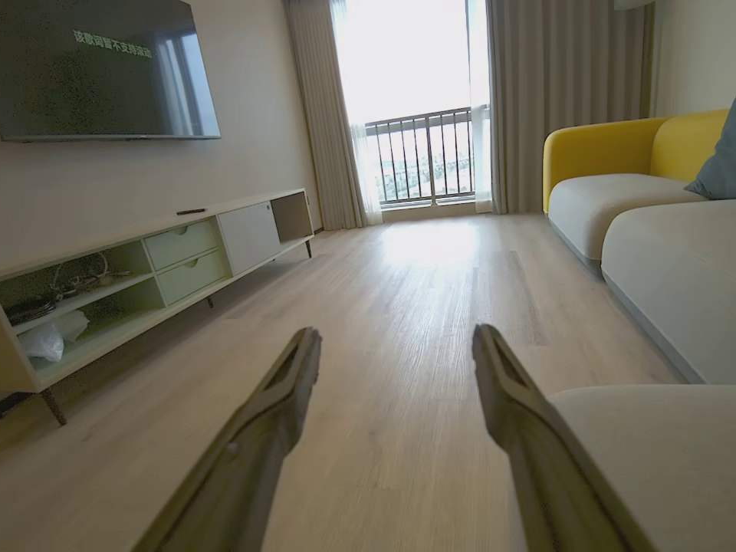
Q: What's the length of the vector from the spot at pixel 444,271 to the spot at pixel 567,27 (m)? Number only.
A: 2.18
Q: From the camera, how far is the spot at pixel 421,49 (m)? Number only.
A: 3.09
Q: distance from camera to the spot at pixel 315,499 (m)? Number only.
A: 0.77
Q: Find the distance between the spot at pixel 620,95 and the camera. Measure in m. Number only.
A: 2.66
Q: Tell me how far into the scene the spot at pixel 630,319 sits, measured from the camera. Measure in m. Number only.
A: 1.18
